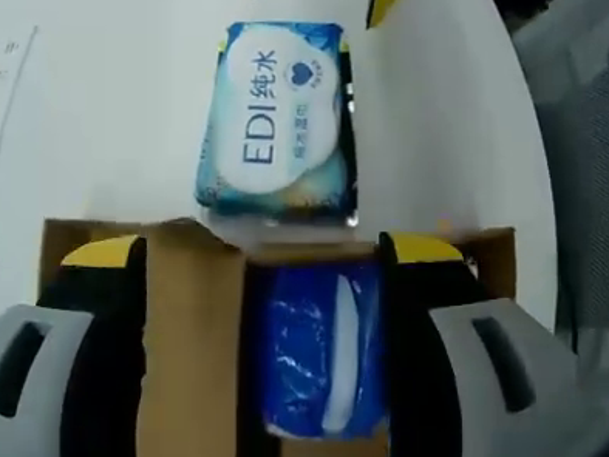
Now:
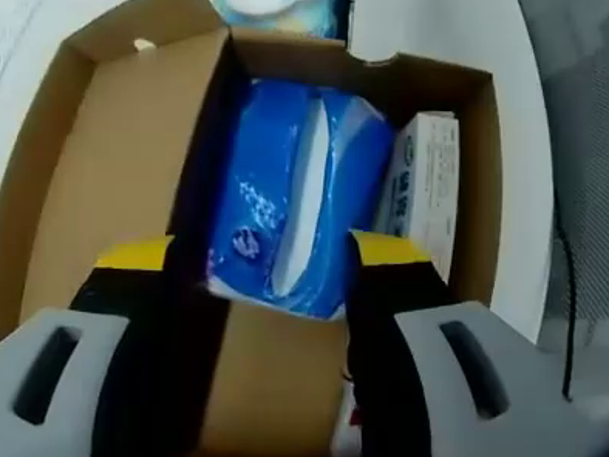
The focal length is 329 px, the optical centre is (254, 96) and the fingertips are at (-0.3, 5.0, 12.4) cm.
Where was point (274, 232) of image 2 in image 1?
[320, 395]
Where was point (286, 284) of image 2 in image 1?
[335, 423]
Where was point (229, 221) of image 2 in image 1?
[278, 390]
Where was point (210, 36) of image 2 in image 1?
[228, 265]
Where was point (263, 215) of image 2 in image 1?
[308, 384]
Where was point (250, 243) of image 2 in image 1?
[300, 404]
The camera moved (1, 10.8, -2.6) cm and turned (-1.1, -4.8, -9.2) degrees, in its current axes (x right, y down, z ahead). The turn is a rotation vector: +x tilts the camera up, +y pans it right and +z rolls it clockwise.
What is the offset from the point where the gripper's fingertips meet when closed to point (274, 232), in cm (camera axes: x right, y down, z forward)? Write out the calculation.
In image 1: (320, 395)
Lens distortion: too large to triangulate
Depth ~ 15.4 cm
Right of the camera ~ 1.0 cm
Down from the camera ~ 6.8 cm
From the fingertips = (right, down, depth) - fingertips = (1.0, 6.8, 15.4) - (-0.3, 5.0, 12.4) = (1.3, 1.8, 3.0) cm
Between the fingers? no
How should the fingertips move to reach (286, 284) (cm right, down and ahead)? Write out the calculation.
In image 1: (335, 423)
Lens distortion: too large to triangulate
Depth ~ 14.3 cm
Right of the camera ~ 1.6 cm
Down from the camera ~ 9.3 cm
From the fingertips = (right, down, depth) - fingertips = (1.6, 9.3, 14.3) - (-0.3, 5.0, 12.4) = (1.9, 4.3, 1.9) cm
Between the fingers? no
